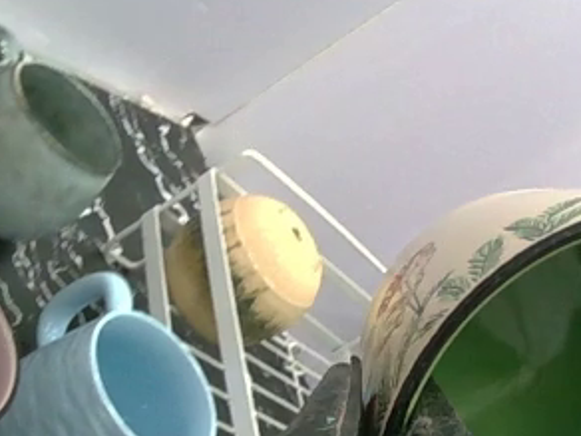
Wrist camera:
Question: Which one's further back, pixel x=62, y=104 or pixel x=444, y=6?
(A) pixel x=444, y=6
(B) pixel x=62, y=104
Answer: (A)

Question: Under 90 cm from the camera, pixel x=32, y=259?
(A) No
(B) Yes
Answer: (B)

Question: Tell me how far it is between pixel x=570, y=0 and pixel x=106, y=64.
(A) 29.0 cm
(B) 45.0 cm
(C) 18.7 cm
(D) 12.0 cm
Answer: (B)

